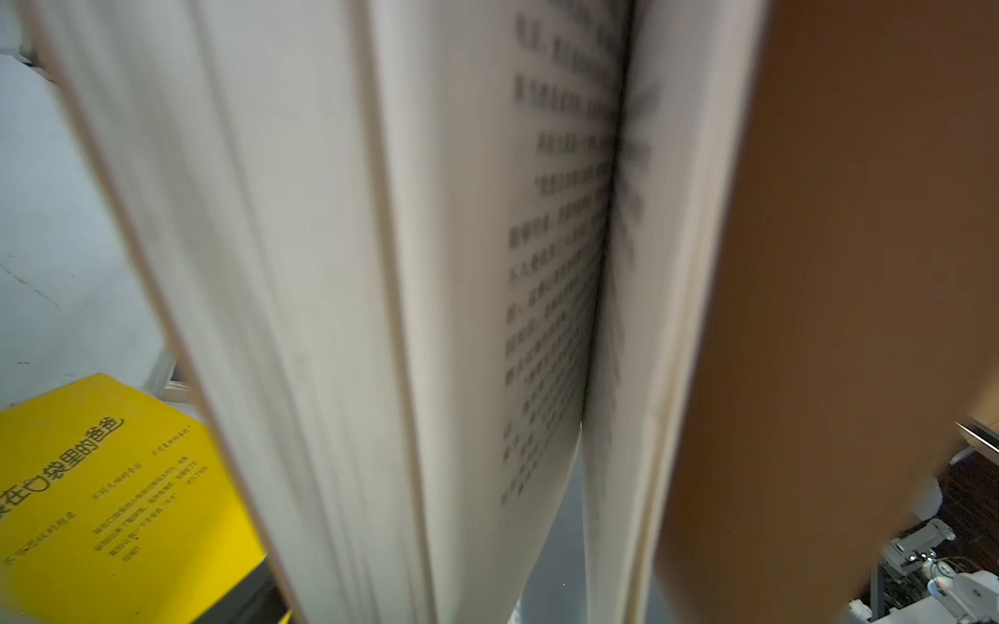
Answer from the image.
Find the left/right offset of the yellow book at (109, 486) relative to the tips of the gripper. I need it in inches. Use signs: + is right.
-9.7
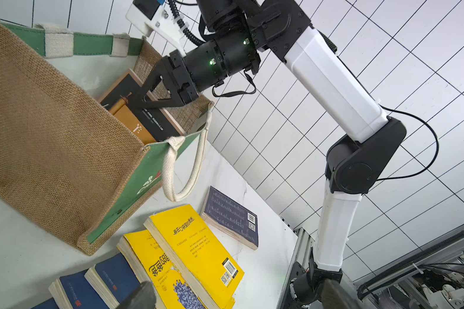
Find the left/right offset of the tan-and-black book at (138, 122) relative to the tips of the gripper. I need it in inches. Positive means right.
-6.6
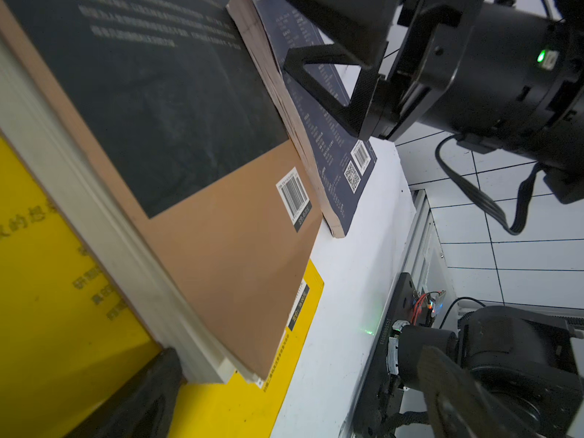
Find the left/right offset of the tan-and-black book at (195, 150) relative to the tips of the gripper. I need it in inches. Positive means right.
-1.6
